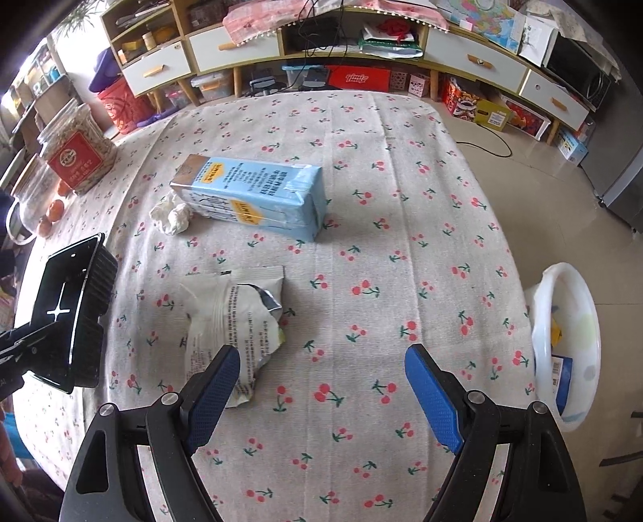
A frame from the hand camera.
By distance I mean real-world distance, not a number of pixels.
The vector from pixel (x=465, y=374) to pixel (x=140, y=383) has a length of 24.2 cm.
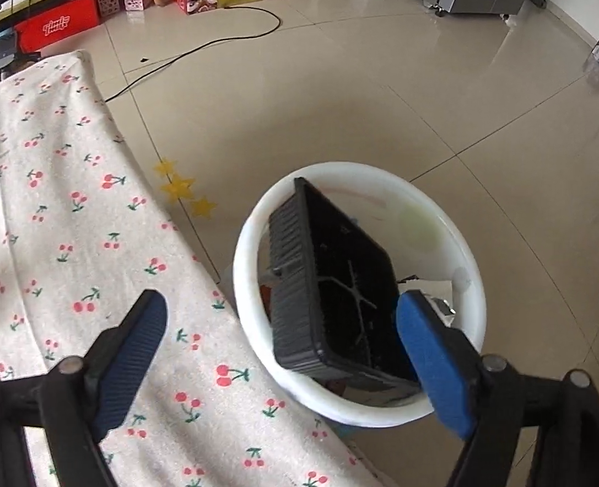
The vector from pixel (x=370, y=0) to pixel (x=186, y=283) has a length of 132.4 cm.
